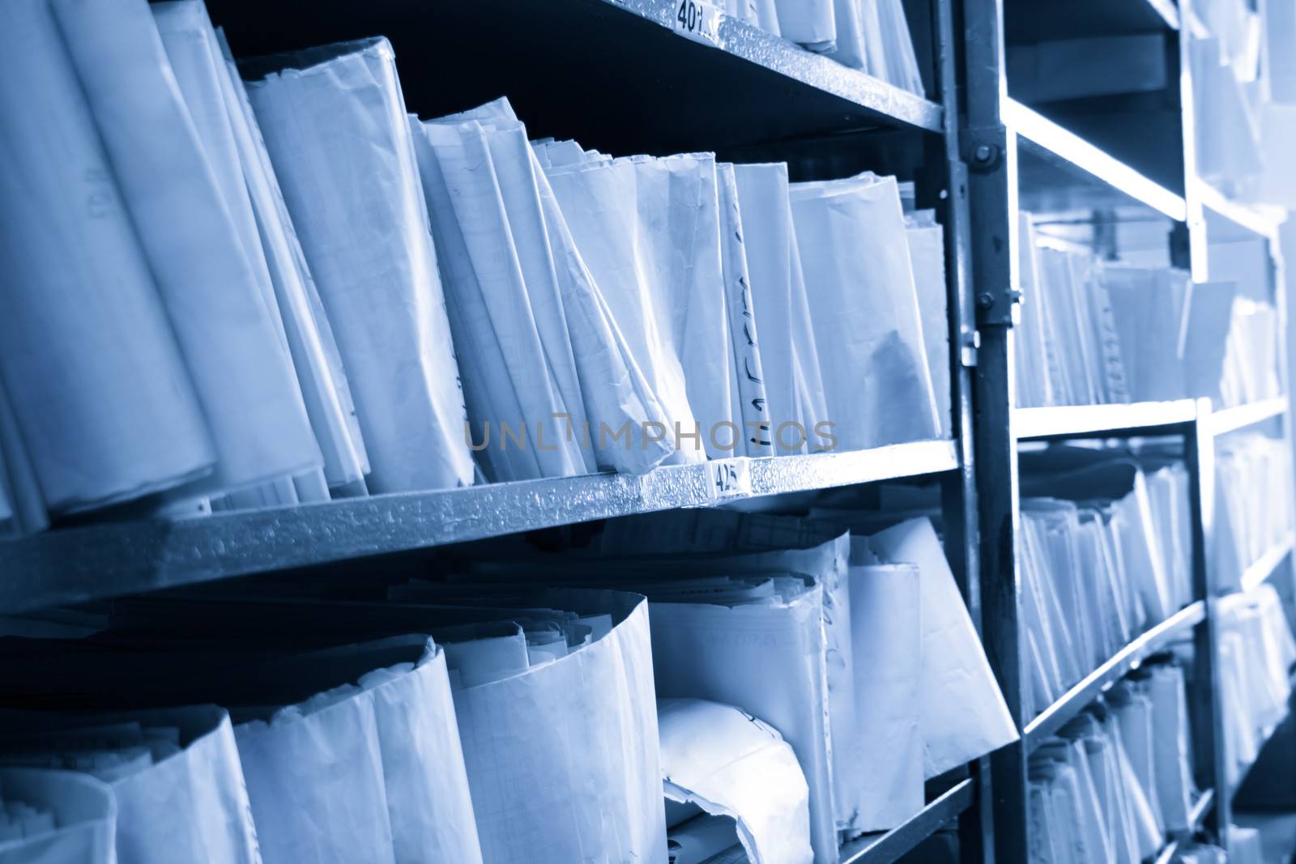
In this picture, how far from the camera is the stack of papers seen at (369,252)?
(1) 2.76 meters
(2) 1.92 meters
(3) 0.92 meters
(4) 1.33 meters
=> (4) 1.33 meters
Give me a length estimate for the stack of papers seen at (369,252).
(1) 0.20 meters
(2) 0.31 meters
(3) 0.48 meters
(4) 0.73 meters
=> (2) 0.31 meters
